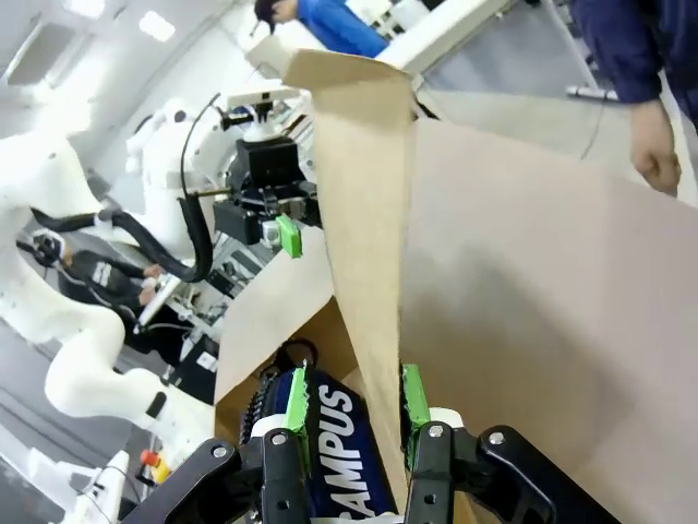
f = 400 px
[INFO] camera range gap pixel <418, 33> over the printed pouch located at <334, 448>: 48.6 in
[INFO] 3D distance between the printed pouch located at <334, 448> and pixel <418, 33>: 68.6 in
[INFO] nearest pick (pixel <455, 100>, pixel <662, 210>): pixel <662, 210>
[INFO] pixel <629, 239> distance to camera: 10.4 in
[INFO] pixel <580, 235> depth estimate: 12.1 in
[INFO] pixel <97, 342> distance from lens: 25.1 in
